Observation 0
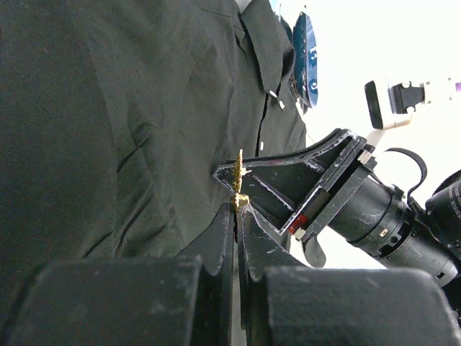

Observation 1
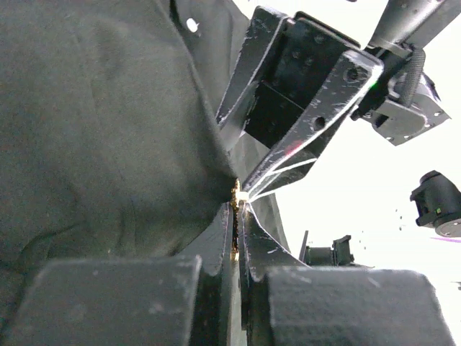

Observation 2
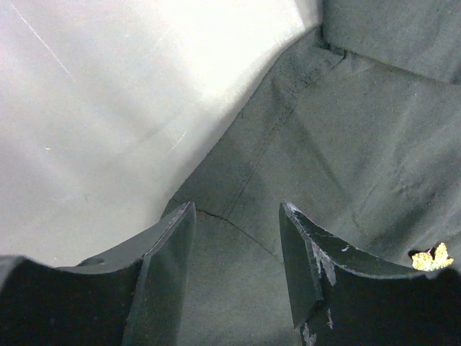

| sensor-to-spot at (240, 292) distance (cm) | 18 |
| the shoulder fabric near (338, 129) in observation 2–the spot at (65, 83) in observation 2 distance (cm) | 16 |
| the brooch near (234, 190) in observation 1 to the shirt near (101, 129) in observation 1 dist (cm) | 9 |
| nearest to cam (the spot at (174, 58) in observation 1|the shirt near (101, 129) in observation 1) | shirt near (101, 129) in observation 1 |
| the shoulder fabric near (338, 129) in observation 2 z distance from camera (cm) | 18 |
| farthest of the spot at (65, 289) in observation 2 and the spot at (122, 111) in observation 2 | spot at (122, 111) in observation 2 |
